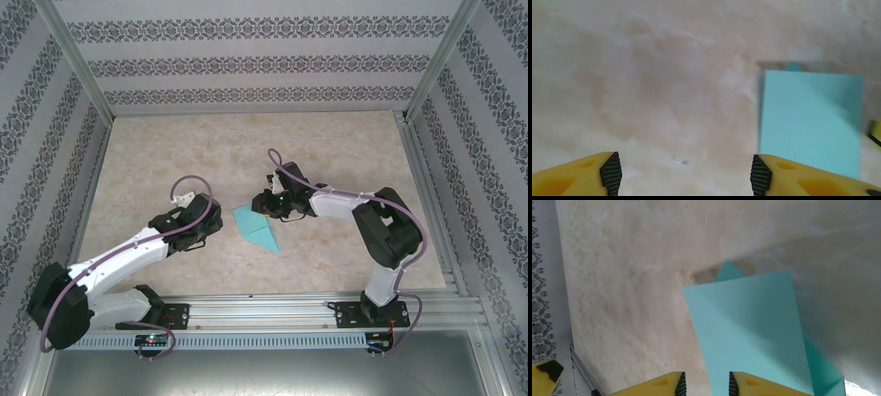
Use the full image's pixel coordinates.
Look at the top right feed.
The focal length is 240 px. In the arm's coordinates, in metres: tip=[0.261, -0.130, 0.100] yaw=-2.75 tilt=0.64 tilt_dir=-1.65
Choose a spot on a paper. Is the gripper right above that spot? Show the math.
Paper: at (812, 124)
Spot straight below the gripper: (647, 135)
Offset right in the image: about 0.153 m
Offset up in the image: about 0.005 m
Image right, in the arm's axes = (cos(yaw), sin(yaw)) = (cos(-2.75), sin(-2.75)) = (-0.924, -0.382)
Image up, in the arm's axes = (-sin(yaw), cos(yaw)) = (0.382, -0.924)
Move = offset right * image right + offset up * image up = 0.153 * (-0.924, -0.382) + 0.005 * (0.382, -0.924) = (-0.139, -0.063) m
Goal = tip + move = (0.261, -0.130) + (-0.139, -0.063) = (0.122, -0.193) m
Length of the move = sqrt((-0.139)^2 + (-0.063)^2) = 0.153 m
Lined up (within 0.02 m)? 0.153 >= 0.02, so no
